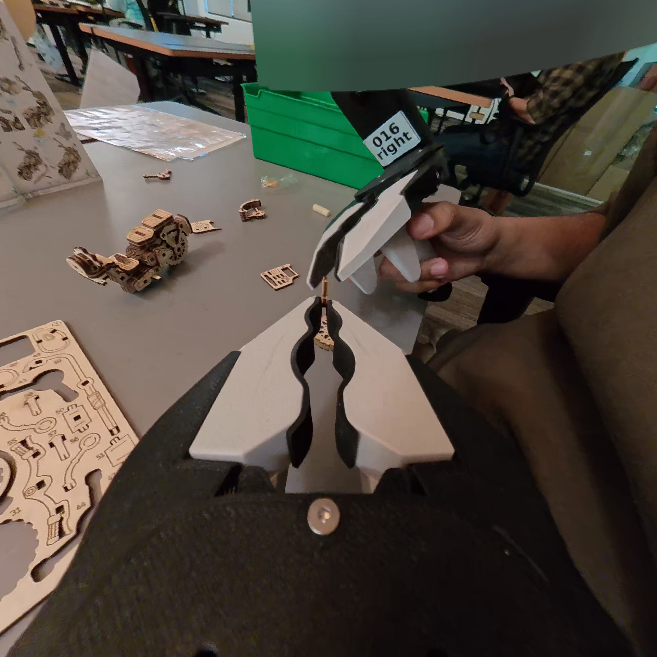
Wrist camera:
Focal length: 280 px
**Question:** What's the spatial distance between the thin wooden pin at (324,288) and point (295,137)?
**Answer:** The distance separating the thin wooden pin at (324,288) and point (295,137) is roughly 428 mm.

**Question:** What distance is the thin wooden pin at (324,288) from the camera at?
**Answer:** The thin wooden pin at (324,288) has a depth from the camera of 153 mm.

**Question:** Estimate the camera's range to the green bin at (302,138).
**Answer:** From the look of it, the green bin at (302,138) is 457 mm from the camera.

